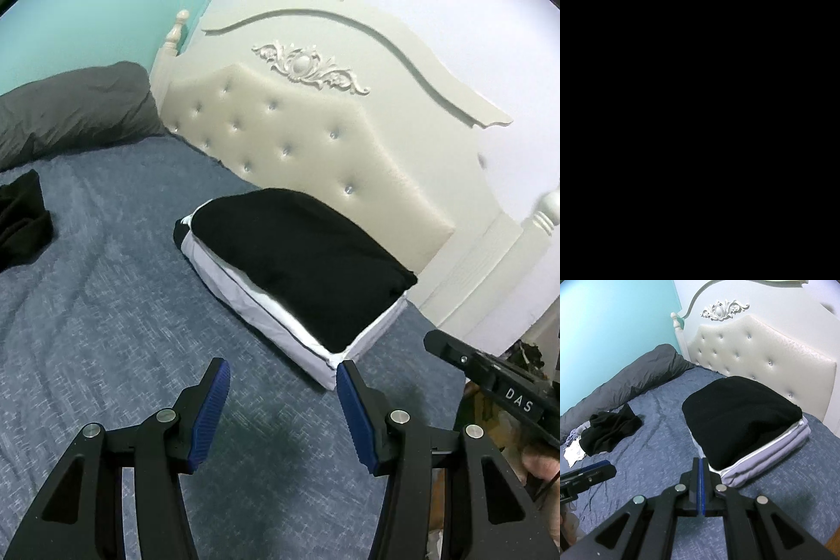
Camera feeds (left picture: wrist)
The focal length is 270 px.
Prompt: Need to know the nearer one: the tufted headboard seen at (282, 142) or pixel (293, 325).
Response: Pixel (293, 325).

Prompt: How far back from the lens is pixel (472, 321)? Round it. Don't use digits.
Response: Fifty-one centimetres.

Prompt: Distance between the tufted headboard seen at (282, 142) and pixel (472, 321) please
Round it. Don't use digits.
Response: Sixty-six centimetres.

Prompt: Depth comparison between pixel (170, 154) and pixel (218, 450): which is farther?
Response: Pixel (170, 154).

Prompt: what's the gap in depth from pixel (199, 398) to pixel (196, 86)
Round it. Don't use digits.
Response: Sixty-two centimetres.

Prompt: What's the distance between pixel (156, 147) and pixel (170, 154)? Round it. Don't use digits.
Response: Eight centimetres.

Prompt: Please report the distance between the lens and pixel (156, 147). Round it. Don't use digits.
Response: Seventy-one centimetres.

